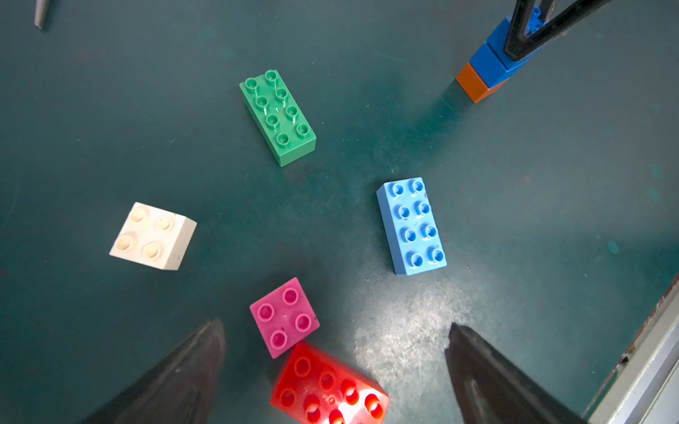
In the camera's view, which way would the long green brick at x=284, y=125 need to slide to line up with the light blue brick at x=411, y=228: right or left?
Right.
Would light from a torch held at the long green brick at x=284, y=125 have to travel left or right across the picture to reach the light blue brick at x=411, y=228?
Right.
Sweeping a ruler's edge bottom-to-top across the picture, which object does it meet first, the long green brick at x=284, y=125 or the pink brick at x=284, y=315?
The pink brick.
